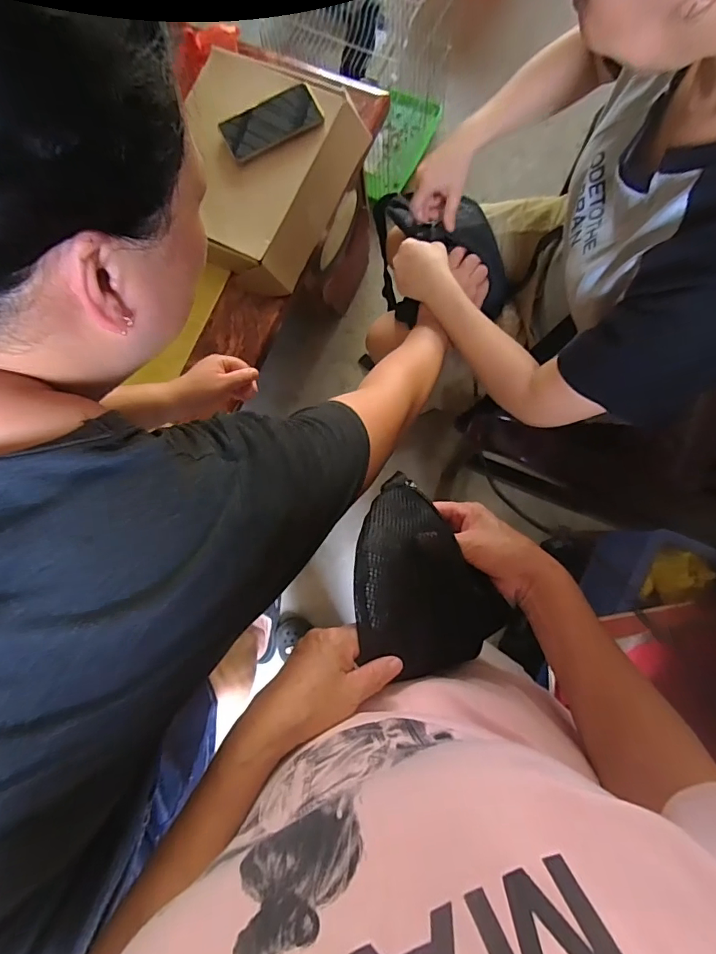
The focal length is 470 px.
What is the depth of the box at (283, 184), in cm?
80.9
